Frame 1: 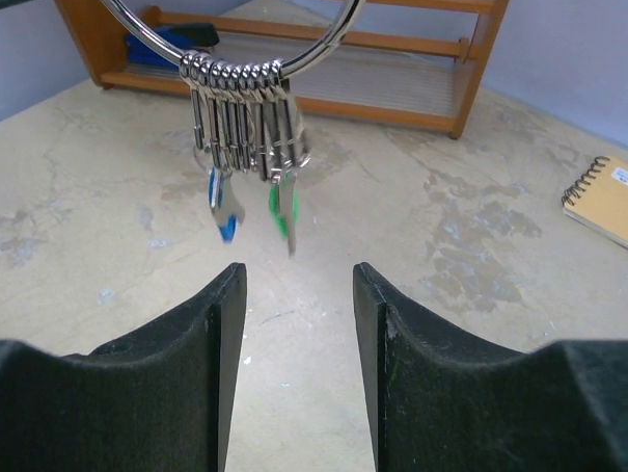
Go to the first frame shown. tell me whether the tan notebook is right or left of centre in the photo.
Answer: Right
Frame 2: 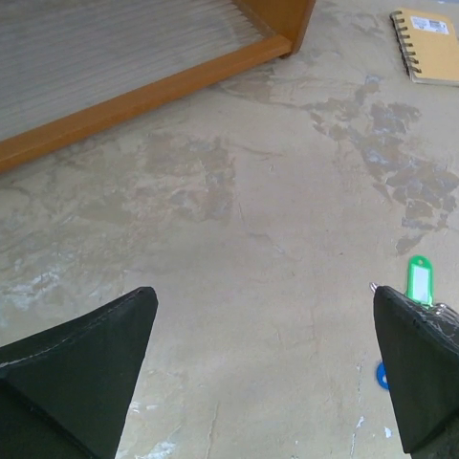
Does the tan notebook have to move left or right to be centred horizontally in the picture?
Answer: Left
